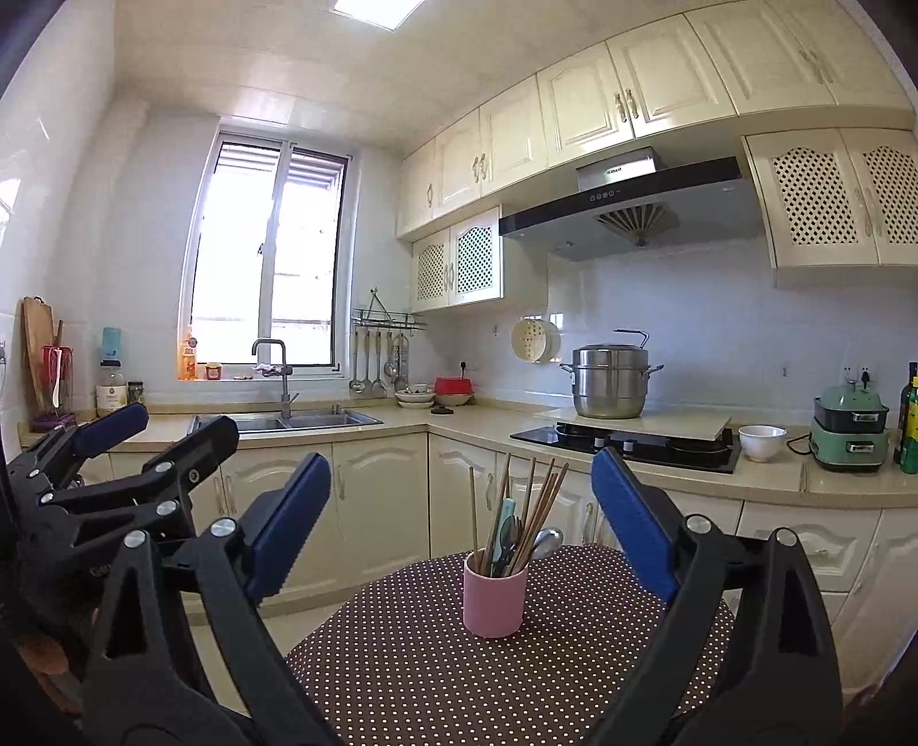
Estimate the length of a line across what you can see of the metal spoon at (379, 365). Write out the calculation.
Physical size ≈ 36.9 cm
Edges: (379, 329), (379, 397)
Size in the image = 397 - 329 = 68 px
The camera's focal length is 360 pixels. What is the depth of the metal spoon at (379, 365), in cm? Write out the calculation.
Distance from the camera = focal length × physical size / size in the image = 360 × 36.9 / 68 = 195.4 cm
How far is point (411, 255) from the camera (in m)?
2.031
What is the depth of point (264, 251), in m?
1.576
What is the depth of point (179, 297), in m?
1.233
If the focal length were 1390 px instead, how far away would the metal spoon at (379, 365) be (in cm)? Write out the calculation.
Distance from the camera = focal length × physical size / size in the image = 1390 × 36.9 / 68 = 754.3 cm
